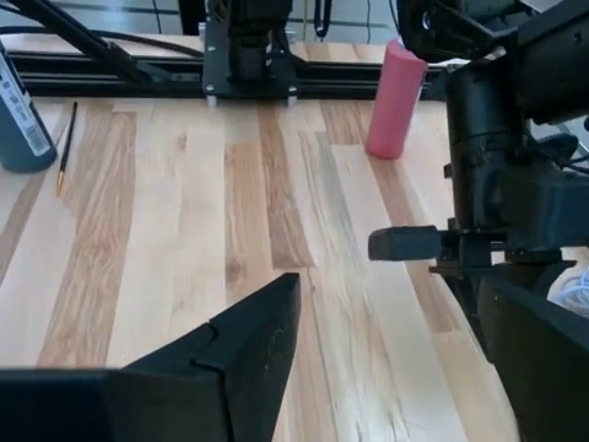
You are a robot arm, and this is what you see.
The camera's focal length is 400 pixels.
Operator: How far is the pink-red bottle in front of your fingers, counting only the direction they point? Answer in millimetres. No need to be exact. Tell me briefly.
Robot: 360 mm from the fingertips.
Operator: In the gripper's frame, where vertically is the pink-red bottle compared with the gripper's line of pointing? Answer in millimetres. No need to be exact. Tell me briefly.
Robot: Offset is 58 mm up.
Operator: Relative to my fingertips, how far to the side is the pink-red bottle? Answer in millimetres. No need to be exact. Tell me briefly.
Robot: Estimate: 43 mm to the right.
